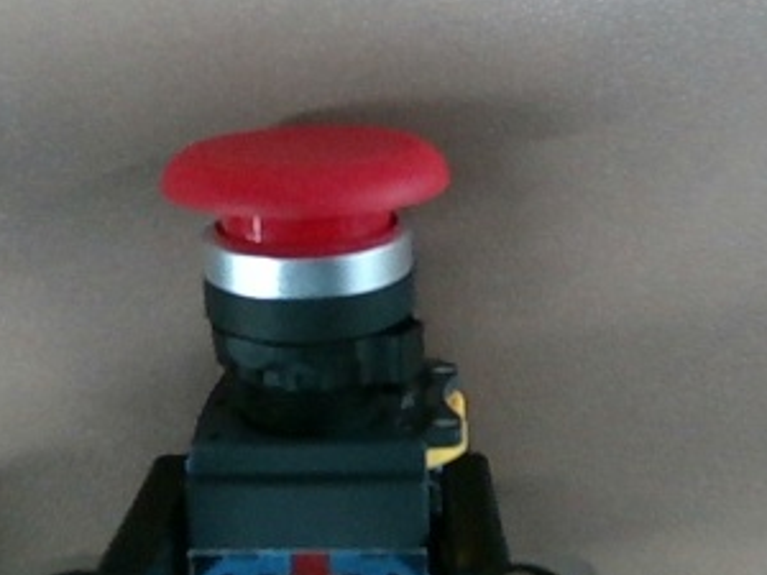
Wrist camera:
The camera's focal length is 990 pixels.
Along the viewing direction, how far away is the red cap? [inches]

~5.2 inches.

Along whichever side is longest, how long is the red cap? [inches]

~1.6 inches.

